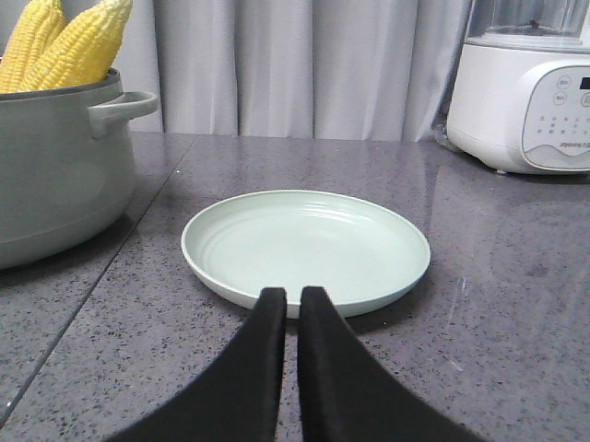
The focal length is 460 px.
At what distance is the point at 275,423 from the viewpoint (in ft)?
0.21

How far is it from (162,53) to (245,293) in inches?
22.13

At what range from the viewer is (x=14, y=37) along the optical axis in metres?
0.43

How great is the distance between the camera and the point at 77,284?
34.4 centimetres

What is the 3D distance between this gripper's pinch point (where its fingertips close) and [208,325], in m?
0.20

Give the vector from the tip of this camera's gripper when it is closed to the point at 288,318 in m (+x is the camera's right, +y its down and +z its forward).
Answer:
(-0.004, 0.043, 0.181)

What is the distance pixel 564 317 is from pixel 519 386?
9.5cm

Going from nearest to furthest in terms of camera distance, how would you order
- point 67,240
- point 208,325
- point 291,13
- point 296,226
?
point 208,325 → point 67,240 → point 296,226 → point 291,13

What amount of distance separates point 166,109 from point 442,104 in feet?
1.50

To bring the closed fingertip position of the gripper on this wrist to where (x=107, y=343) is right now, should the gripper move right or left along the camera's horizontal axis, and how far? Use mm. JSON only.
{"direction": "left", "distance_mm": 115}

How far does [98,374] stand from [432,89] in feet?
2.20

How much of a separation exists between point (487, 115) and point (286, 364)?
481 millimetres

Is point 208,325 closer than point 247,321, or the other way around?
point 247,321

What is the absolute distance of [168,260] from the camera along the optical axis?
0.38m

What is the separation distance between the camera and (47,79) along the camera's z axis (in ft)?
1.17

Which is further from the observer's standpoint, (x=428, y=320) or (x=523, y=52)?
(x=523, y=52)

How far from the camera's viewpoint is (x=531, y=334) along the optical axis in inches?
12.37

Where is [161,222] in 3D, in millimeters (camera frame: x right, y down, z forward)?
(-129, 15, 448)

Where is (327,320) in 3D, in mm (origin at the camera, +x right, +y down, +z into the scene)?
(7, 24, 97)

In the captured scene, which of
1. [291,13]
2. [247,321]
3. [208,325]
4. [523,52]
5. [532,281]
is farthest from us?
[291,13]

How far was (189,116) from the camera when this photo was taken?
0.78 meters

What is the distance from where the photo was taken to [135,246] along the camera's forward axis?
0.40 meters

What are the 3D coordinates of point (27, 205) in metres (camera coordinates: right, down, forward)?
(-0.184, 0.000, 0.320)

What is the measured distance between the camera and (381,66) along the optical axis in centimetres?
73.9

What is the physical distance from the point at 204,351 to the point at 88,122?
0.624ft

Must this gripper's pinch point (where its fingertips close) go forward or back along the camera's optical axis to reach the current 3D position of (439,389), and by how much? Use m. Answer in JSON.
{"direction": "forward", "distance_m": 0.143}

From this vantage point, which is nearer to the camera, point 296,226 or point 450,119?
point 296,226
